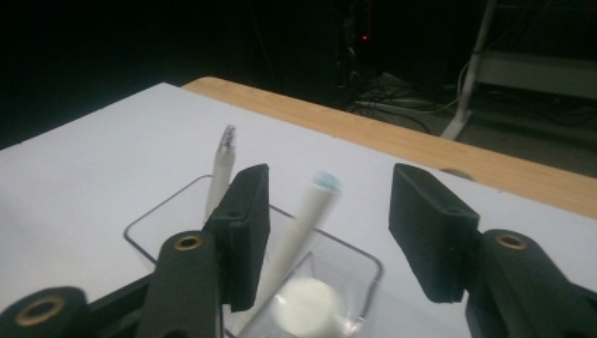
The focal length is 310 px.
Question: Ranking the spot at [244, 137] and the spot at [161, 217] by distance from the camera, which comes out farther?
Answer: The spot at [244, 137].

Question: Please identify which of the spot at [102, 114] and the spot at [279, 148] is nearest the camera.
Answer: The spot at [279, 148].

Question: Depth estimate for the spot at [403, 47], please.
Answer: 185.8 cm.

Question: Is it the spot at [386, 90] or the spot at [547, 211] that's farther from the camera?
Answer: The spot at [386, 90].

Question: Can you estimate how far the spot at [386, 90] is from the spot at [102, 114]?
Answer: 193.6 cm.

